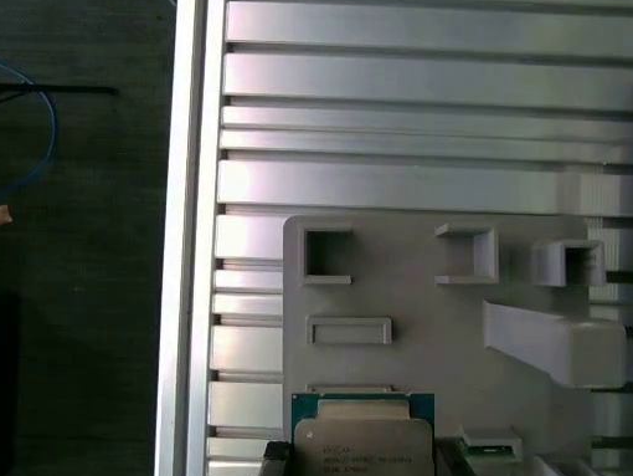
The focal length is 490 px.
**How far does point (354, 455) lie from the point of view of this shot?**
I'd estimate 14.0 cm.

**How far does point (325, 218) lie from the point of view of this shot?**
I'd estimate 34.6 cm.

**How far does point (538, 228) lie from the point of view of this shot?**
I'd estimate 34.2 cm.

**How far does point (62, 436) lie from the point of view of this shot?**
I'd estimate 119.0 cm.

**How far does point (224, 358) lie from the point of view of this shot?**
I'd estimate 35.4 cm.

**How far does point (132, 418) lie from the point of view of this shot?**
I'd estimate 118.2 cm.

